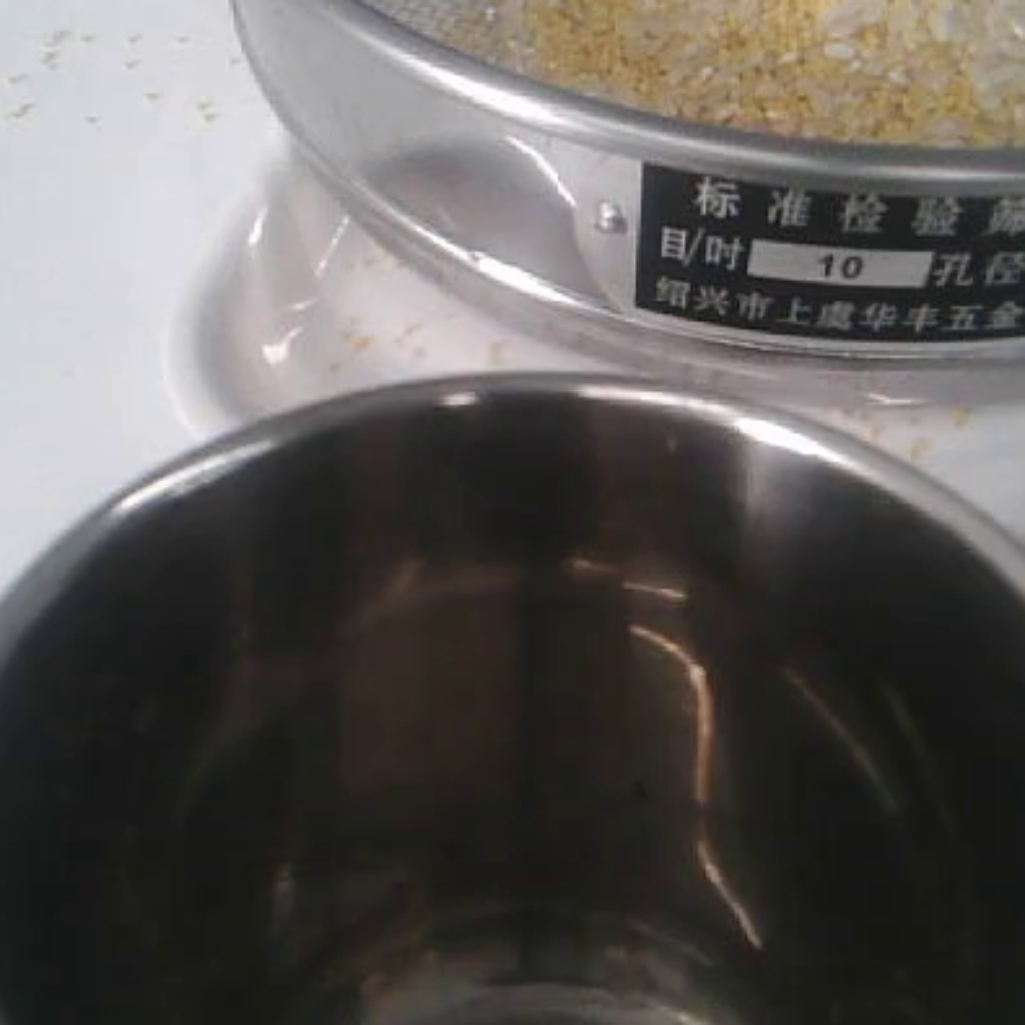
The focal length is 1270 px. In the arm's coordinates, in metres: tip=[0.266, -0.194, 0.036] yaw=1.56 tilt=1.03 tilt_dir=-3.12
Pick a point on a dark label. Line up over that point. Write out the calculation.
Dark label: pixel (771, 260)
Going straight down, the gripper lands at: (533, 811)
Offset right in the picture ≈ 0.029 m
Offset up in the picture ≈ 0.060 m
Picture right, in the arm's axes = (cos(yaw), sin(yaw)) = (cos(1.56), sin(1.56)) = (0.011, 1.000)
Picture up, in the arm's axes = (-sin(yaw), cos(yaw)) = (-1.000, 0.011)
Move = offset right × picture right + offset up × picture up = 0.029 × (0.011, 1.000) + 0.060 × (-1.000, 0.011) = (-0.060, 0.030) m
New position = tip + move = (0.266, -0.194) + (-0.060, 0.030) = (0.206, -0.164) m
Distance to move = √((-0.060)² + 0.030²) = 0.067 m
Already lined up (within 0.02 m)? 0.067 ≥ 0.02, so no
